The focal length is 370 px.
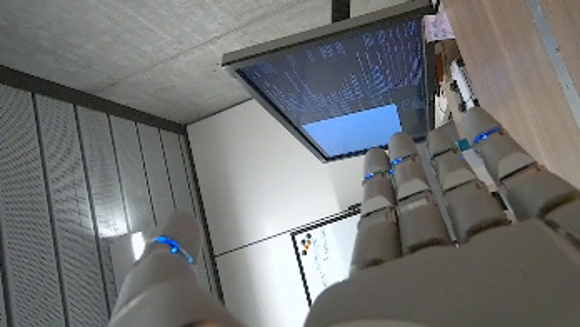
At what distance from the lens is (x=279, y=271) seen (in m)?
2.38

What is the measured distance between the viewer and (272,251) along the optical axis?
95.00 inches

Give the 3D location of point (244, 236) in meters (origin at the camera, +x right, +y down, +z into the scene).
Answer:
(-0.280, 0.435, 2.490)

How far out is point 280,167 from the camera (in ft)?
8.04

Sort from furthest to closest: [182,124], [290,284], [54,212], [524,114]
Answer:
[182,124] → [290,284] → [54,212] → [524,114]

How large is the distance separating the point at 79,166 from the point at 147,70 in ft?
1.69

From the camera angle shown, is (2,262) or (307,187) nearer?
(2,262)

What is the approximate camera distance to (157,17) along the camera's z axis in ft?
5.25

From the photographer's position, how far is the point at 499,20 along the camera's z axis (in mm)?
327

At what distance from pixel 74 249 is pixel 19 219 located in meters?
0.24

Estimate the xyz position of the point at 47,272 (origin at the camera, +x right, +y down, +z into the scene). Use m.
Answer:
(-0.912, 0.384, 1.576)

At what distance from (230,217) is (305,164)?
1.981ft

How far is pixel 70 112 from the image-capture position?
6.258 ft

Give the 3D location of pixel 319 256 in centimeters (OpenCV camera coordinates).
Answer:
(17.5, 47.3, 206.1)

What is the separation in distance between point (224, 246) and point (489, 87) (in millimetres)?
2281

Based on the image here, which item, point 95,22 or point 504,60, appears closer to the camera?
point 504,60

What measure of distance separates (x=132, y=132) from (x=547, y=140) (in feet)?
7.33

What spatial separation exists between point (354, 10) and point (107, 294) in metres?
1.69

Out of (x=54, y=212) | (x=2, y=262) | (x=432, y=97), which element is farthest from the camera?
(x=54, y=212)

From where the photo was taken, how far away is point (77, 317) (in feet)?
5.32

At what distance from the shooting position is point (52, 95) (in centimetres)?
184.4

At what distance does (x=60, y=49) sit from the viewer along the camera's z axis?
5.426 feet
